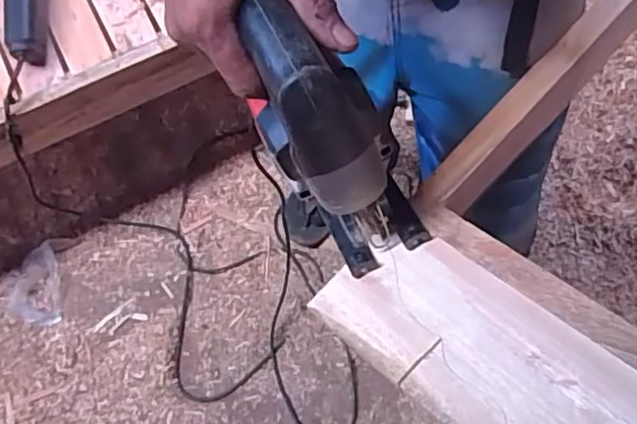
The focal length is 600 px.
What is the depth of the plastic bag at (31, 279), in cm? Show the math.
Edges: (45, 241), (45, 327)
Actual size ≈ 16.9 cm
Size in the image = 327 - 241 = 86 px
Depth = focal length * actual size / size in the image = 600 * 16.9 / 86 = 117.9 cm
